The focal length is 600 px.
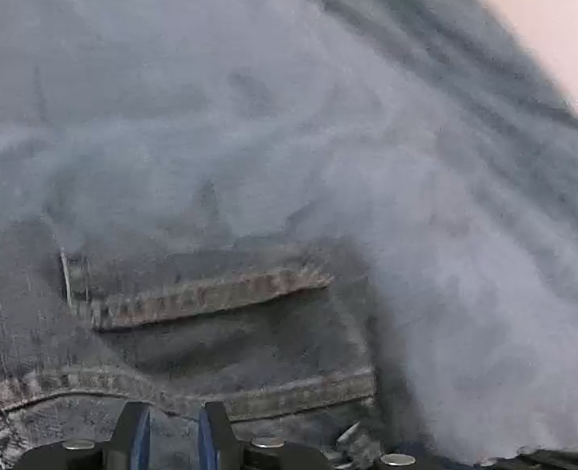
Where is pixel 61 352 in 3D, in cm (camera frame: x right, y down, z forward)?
(-8.3, 4.3, 20.3)

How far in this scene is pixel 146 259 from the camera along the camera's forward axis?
0.815ft

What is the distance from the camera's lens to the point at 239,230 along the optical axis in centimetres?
29.0

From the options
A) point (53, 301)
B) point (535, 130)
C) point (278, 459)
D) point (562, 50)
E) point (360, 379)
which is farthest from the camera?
point (562, 50)

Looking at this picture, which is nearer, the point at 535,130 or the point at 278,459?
the point at 278,459

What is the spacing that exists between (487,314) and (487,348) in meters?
0.027

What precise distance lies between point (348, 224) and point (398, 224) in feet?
0.141

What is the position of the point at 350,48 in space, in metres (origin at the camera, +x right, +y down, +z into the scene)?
(0.063, -0.179, 0.553)

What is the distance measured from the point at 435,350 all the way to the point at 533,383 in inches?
3.57

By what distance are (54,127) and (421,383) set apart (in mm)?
231

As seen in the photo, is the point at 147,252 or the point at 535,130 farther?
the point at 535,130

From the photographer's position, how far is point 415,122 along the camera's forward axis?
1.805ft

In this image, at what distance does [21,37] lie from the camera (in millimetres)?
321

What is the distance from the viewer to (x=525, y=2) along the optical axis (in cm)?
101.3

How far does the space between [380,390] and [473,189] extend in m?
0.347

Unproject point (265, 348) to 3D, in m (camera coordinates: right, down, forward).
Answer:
(-0.010, 0.048, 0.250)

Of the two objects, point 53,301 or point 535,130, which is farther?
point 535,130

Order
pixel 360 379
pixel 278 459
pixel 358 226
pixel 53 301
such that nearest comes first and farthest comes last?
1. pixel 278 459
2. pixel 53 301
3. pixel 360 379
4. pixel 358 226

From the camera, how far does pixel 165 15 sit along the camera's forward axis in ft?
1.295

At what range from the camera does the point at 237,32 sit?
420mm

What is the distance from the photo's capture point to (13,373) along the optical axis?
0.189 meters

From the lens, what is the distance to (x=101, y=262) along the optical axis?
23.7 cm

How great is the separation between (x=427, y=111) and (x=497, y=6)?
0.601m
